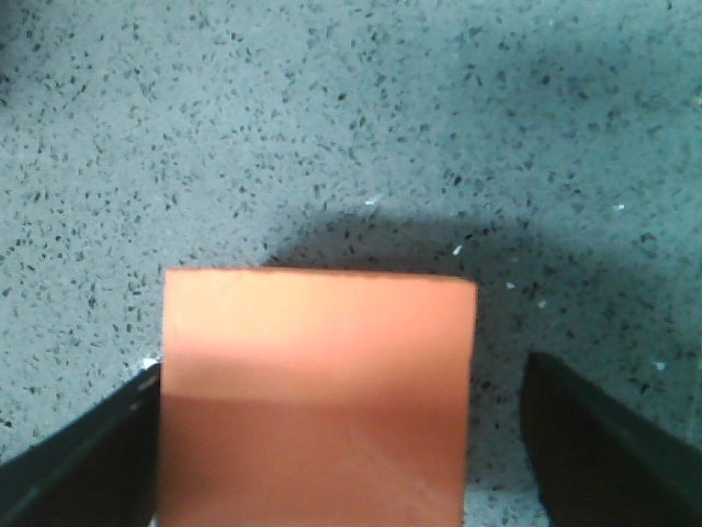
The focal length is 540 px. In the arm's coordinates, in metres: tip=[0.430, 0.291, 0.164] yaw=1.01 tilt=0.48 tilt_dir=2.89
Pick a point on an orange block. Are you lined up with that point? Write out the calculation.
Orange block: at (315, 384)
Where the gripper would land: (361, 399)
Error right in the image ≈ -0.003 m
Error up in the image ≈ 0.007 m
Image right, in the arm's axes = (cos(yaw), sin(yaw)) = (cos(1.01), sin(1.01)) = (0.532, 0.847)
Image up, in the arm's axes = (-sin(yaw), cos(yaw)) = (-0.847, 0.532)
Move = error right × image right + error up × image up = -0.003 × (0.532, 0.847) + 0.007 × (-0.847, 0.532) = (-0.008, 0.001) m
New position = tip + move = (0.430, 0.291) + (-0.008, 0.001) = (0.422, 0.292) m
Distance to move = √((-0.008)² + 0.001²) = 0.008 m
Lined up (within 0.02 m)? 0.008 < 0.02, so yes
